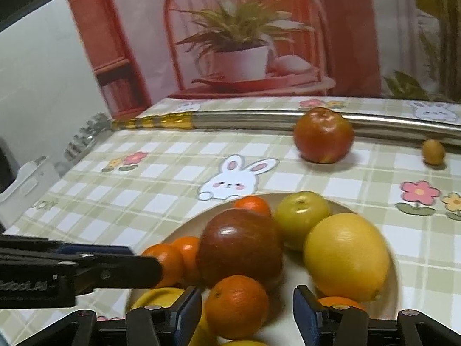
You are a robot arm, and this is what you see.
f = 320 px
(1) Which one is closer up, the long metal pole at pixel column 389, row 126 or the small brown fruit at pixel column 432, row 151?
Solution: The small brown fruit
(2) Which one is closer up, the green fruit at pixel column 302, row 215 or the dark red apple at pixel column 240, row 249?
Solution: The dark red apple
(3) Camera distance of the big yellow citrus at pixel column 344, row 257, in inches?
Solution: About 7.1 inches
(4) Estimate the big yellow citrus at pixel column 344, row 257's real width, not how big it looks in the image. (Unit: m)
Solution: About 0.054 meters
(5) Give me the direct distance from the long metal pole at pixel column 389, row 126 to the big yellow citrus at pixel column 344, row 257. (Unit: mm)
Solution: About 237 millimeters
